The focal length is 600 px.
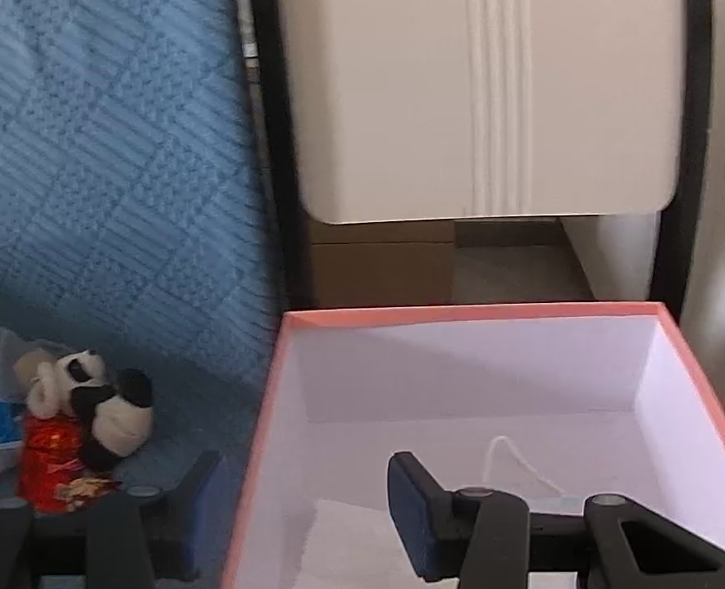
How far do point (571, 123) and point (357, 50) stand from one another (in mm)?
162

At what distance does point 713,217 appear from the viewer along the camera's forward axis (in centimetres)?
61.8

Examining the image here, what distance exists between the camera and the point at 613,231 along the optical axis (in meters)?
1.045

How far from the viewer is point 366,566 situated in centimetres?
38.4

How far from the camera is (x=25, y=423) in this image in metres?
0.478

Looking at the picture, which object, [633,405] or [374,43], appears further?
[633,405]

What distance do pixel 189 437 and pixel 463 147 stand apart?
1.108ft

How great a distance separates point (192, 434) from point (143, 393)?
0.201ft

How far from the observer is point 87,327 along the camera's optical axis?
52.3 centimetres

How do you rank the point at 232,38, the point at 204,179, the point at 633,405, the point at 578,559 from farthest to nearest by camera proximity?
1. the point at 633,405
2. the point at 204,179
3. the point at 232,38
4. the point at 578,559

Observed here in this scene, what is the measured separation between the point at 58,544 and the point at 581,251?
1344 millimetres

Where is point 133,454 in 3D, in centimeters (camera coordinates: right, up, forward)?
(-20.2, -14.2, 49.6)

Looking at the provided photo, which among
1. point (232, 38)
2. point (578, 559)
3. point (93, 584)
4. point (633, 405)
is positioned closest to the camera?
point (93, 584)

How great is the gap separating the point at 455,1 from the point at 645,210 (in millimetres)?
218

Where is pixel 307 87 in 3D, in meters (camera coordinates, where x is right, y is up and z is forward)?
(-0.036, 0.144, 0.402)

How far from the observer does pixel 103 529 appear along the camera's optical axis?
7.5 cm

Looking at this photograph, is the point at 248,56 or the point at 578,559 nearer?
the point at 578,559

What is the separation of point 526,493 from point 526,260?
97.8 centimetres

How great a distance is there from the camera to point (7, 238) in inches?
18.47

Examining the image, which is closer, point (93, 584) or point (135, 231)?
point (93, 584)

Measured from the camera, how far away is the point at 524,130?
16.41 inches

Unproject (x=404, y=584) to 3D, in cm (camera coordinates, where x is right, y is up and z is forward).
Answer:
(3.2, -19.4, 37.3)

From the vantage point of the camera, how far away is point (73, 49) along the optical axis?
388 millimetres
